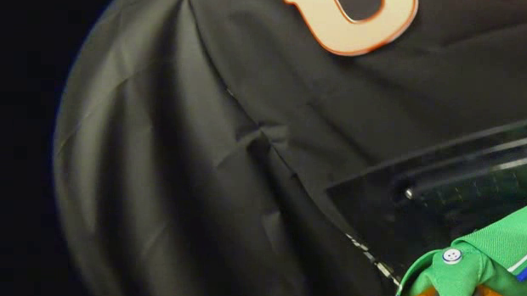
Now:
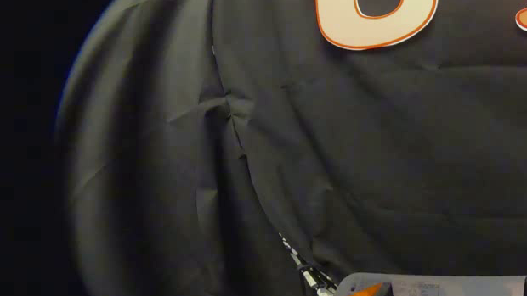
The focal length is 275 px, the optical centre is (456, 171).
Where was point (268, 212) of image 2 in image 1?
[331, 218]
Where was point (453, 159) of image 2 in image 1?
[486, 124]
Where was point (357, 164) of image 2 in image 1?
[400, 151]
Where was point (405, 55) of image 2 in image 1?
[408, 45]
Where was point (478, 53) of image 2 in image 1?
[473, 25]
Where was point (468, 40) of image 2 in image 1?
[459, 15]
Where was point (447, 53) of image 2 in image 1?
[445, 32]
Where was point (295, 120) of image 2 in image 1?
[328, 129]
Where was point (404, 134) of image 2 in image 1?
[433, 113]
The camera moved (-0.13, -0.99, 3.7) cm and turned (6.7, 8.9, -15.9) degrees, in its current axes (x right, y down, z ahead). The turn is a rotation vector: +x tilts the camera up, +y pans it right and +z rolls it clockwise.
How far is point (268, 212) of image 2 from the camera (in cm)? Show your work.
Same point in image 1: (331, 218)
Lens distortion: too large to triangulate
Depth ≈ 57.9 cm
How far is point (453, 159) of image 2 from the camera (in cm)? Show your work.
Same point in image 1: (486, 124)
Lens distortion: too large to triangulate
Depth ≈ 54.5 cm
